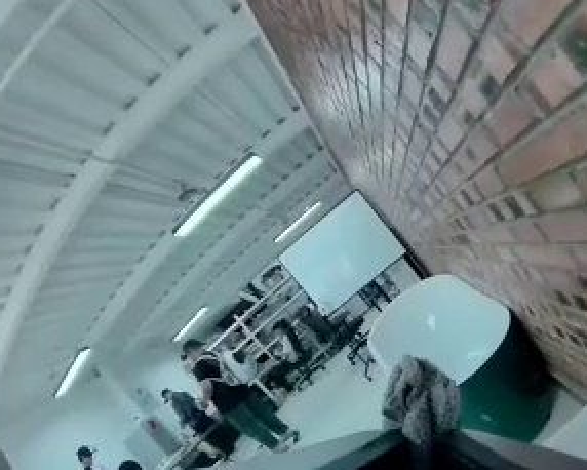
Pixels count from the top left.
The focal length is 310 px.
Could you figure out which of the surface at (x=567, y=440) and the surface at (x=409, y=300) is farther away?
the surface at (x=409, y=300)
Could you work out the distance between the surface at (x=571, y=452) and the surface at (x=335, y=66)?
about 105.1 cm
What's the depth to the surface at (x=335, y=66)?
about 92.5 cm
